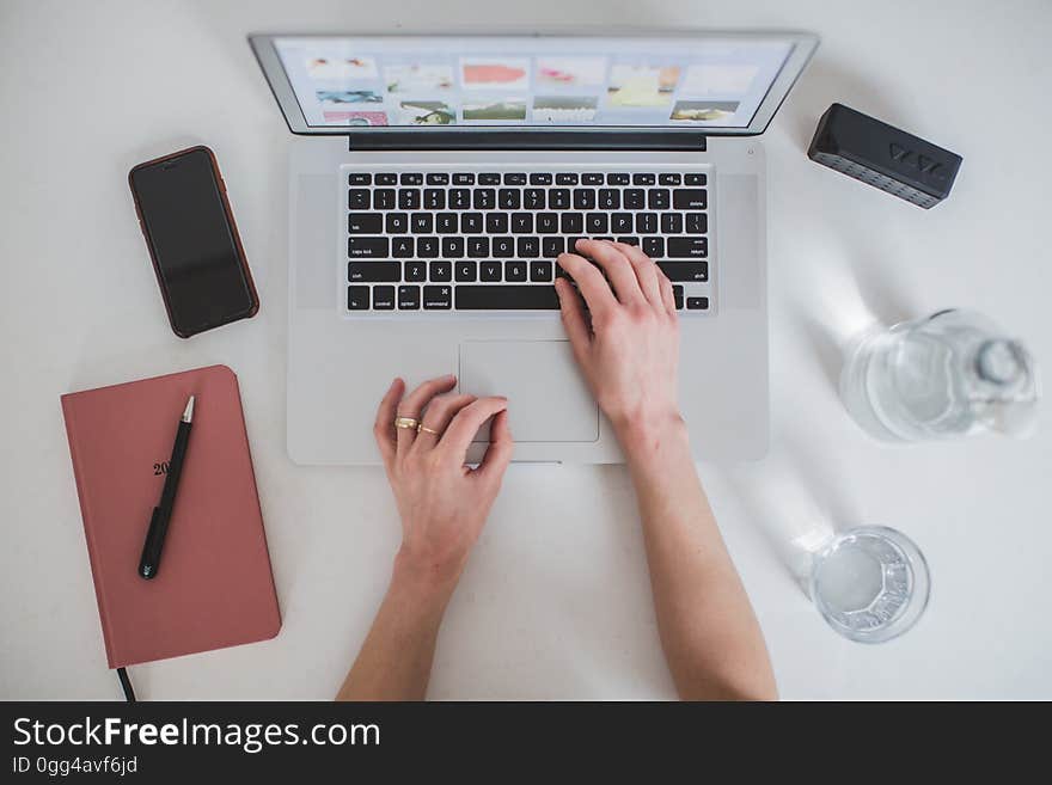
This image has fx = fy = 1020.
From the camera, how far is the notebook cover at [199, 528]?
approx. 30.8 in
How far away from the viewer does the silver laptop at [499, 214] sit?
approx. 30.5 in
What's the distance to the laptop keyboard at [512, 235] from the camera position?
approx. 30.5 in
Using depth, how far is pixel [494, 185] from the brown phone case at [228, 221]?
approx. 8.2 in
